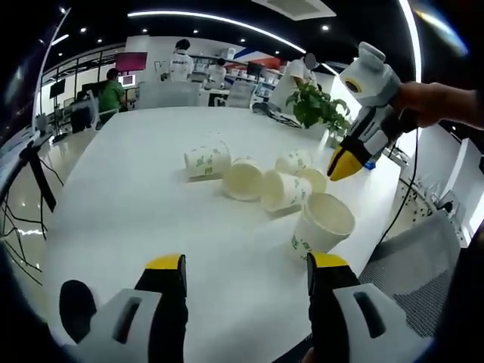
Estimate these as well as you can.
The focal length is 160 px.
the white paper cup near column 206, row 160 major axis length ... 9.2cm
